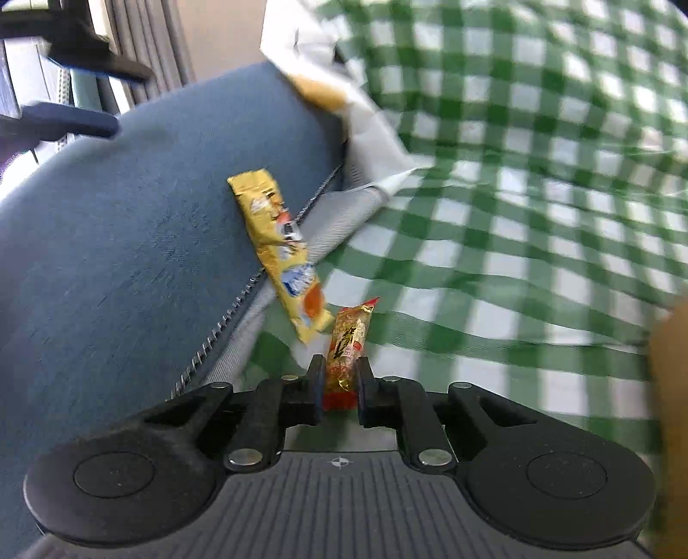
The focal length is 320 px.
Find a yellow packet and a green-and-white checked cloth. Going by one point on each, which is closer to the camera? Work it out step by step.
Yellow packet: at (273, 231), depth ≈ 19.4 cm
Green-and-white checked cloth: at (521, 265), depth ≈ 23.9 cm
Depths: 19.4 < 23.9
Closer: yellow packet
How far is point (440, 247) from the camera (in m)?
0.268
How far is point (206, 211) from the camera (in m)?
0.167
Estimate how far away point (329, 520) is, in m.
0.041
